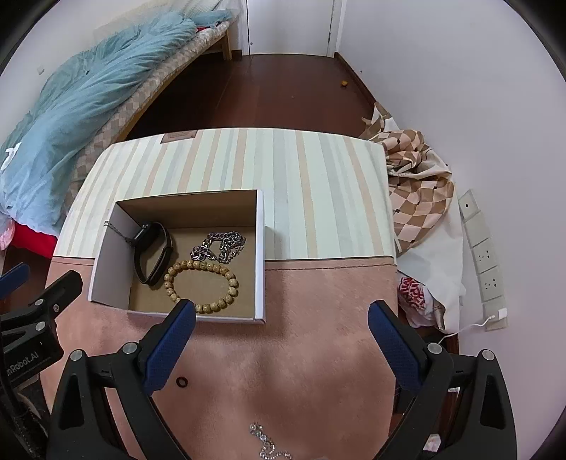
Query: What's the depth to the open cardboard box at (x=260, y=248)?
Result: 17.7 cm
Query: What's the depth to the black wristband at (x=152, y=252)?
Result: 24.4 cm
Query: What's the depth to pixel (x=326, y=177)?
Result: 30.2 cm
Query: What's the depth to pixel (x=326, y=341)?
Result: 21.0 cm
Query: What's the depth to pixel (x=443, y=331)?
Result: 45.8 cm
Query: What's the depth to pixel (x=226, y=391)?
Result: 18.4 cm
